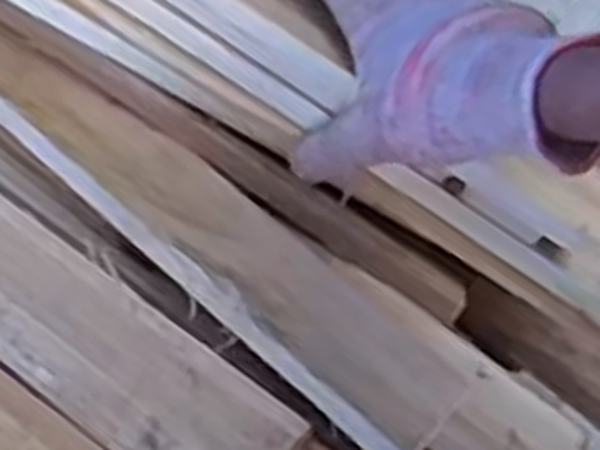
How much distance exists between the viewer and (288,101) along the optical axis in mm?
624

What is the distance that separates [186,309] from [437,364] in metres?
0.123

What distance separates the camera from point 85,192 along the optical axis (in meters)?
0.608

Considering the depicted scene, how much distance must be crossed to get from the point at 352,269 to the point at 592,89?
0.563ft

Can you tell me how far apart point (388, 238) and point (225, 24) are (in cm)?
14.1

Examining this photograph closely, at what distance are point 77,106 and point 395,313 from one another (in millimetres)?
189

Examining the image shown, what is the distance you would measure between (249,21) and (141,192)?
97mm

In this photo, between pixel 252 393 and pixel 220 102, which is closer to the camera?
pixel 252 393

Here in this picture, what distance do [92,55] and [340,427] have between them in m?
0.227

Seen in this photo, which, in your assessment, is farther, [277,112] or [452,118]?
[277,112]

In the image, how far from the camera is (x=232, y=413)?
1.849ft

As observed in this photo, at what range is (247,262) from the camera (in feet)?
1.960

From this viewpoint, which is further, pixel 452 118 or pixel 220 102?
pixel 220 102

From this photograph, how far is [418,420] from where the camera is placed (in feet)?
1.864

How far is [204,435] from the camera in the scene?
560 mm

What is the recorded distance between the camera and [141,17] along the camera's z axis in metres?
0.620

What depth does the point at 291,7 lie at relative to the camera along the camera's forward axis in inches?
23.98

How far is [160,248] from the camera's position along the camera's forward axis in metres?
0.594

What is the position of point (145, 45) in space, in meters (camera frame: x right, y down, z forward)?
(-0.077, -0.090, 0.631)

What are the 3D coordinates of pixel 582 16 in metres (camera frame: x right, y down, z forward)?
(0.474, -0.353, 2.163)

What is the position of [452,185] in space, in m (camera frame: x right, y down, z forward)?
(0.074, -0.019, 0.625)
